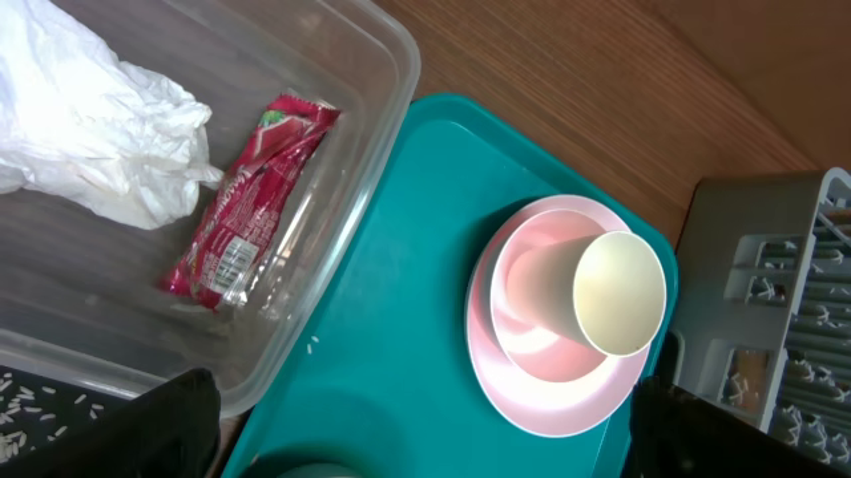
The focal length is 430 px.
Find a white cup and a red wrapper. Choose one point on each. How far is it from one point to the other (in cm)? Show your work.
White cup: at (587, 280), depth ~ 26.1 cm
Red wrapper: at (237, 227), depth ~ 24.3 cm
Offset across the image ~ 20.6 cm
Depth offset = 26.1 - 24.3 = 1.8 cm
Straight-line distance = sqrt(offset across the image**2 + depth offset**2) = sqrt(20.6**2 + 1.8**2) = 20.7 cm
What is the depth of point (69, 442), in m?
0.06
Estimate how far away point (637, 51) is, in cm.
40.3
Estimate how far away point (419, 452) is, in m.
0.30
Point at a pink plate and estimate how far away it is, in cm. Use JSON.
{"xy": [551, 409], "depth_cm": 34.2}
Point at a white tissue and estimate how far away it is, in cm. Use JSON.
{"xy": [104, 137], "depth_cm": 20.2}
